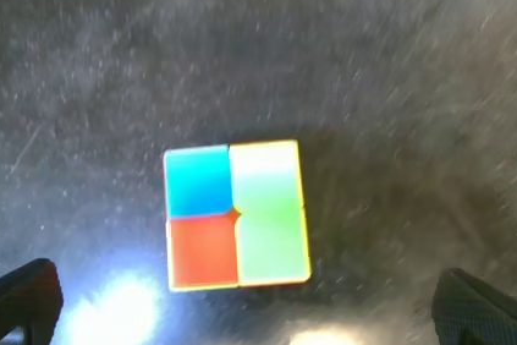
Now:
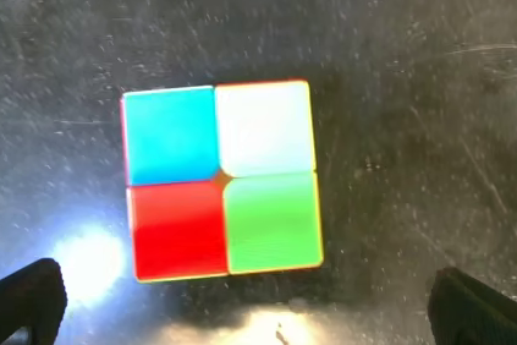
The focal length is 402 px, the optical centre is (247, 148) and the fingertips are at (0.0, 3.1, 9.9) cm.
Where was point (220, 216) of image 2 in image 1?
[232, 241]
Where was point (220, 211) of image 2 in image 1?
[233, 237]
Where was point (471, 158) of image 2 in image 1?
[446, 200]
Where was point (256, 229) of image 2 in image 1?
[259, 250]
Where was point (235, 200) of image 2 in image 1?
[243, 229]
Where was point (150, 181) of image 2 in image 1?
[184, 215]
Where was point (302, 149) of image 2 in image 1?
[292, 193]
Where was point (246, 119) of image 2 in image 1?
[251, 170]
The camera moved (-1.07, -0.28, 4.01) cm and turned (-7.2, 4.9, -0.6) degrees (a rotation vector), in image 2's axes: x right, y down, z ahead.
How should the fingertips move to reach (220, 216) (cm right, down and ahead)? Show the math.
Match in image 1: (232, 241)
Lens distortion: small
Without the rotation = (232, 241) rotated by (7.2, -4.9, 0.6) degrees = (197, 189)
Disparity in y = 189 - 216 = -27 px
Pixels from centre = 189 - 148 = 41 px
Depth = (focal length * move down - pixels from centre * move ahead) / disparity = (402 * (-0.28) - 41 * 4.01) / (-27) = (-112.56 - 164.41) / (-27) = -276.97 / (-27) = 10.3 cm
Right of the camera = (x - centre x) * depth / focal length = (220 - 247) * 10.3 / 402 = -0.7 cm
Down from the camera = (y - centre y) * depth / focal length = (216 - 148) * 10.3 / 402 = 1.7 cm
From the fingertips = (right, down, depth) - fingertips = (-0.7, 1.7, 10.3) - (0.0, 3.1, 9.9) = (-0.7, -1.4, 0.4) cm
Is that point where the fingertips would close? maybe
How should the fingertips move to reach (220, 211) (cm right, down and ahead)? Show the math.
Match in image 1: (233, 237)
Lens distortion: small
Without the rotation = (233, 237) rotated by (7.2, -4.9, 0.6) degrees = (198, 185)
Disparity in y = 185 - 211 = -26 px
Pixels from centre = 185 - 148 = 37 px
Depth = (focal length * move down - pixels from centre * move ahead) / disparity = (402 * (-0.28) - 37 * 4.01) / (-26) = (-112.56 - 148.37) / (-26) = -260.93 / (-26) = 10.0 cm
Right of the camera = (x - centre x) * depth / focal length = (220 - 247) * 10.0 / 402 = -0.7 cm
Down from the camera = (y - centre y) * depth / focal length = (211 - 148) * 10.0 / 402 = 1.6 cm
From the fingertips = (right, down, depth) - fingertips = (-0.7, 1.6, 10.0) - (0.0, 3.1, 9.9) = (-0.7, -1.5, 0.1) cm
Is that point where the fingertips would close? maybe
